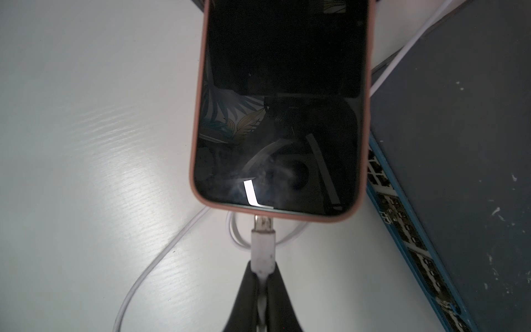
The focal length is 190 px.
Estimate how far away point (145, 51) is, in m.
0.159
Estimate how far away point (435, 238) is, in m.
0.163
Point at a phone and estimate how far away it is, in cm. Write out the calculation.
Position in the image: (282, 100)
Endpoints: (197, 103), (368, 112)
Span in pixels = √((368 - 197)² + (112 - 103)²) = 171 px
Physical span ≈ 7.1 cm
Distance from the camera = focal length · physical span / span in pixels = 190 · 7.1 / 171 = 7.9 cm
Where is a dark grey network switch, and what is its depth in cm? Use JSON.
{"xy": [460, 128], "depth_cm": 16.5}
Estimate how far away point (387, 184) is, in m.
0.168
